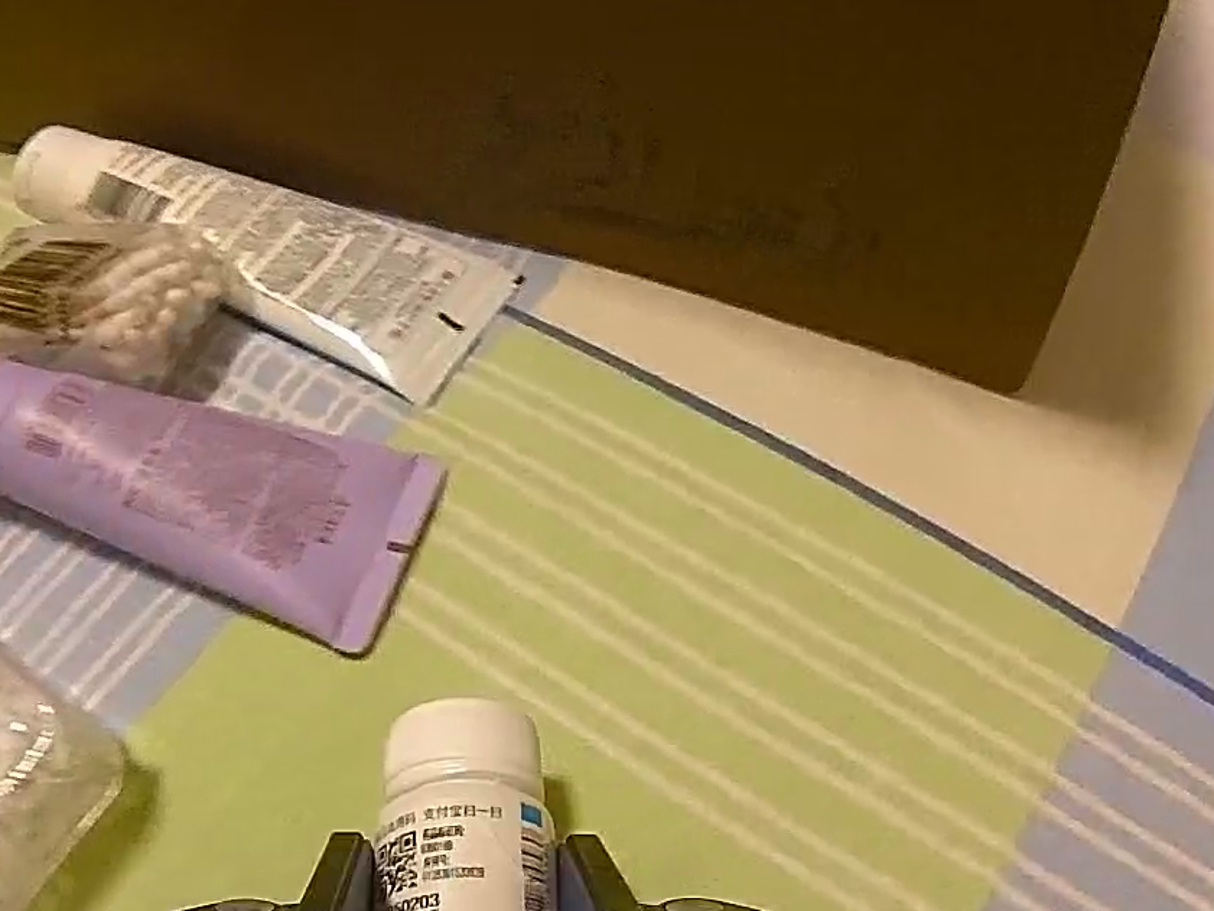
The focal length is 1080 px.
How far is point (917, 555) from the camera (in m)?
0.200
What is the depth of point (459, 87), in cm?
21.4
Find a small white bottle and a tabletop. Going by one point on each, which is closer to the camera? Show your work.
Small white bottle: pixel (465, 877), depth ≈ 11.9 cm
Tabletop: pixel (902, 703), depth ≈ 18.6 cm
Compare the depths: 11.9 < 18.6
Closer: small white bottle
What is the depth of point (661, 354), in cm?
23.1
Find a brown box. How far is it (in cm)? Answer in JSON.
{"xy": [498, 83], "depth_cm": 20.8}
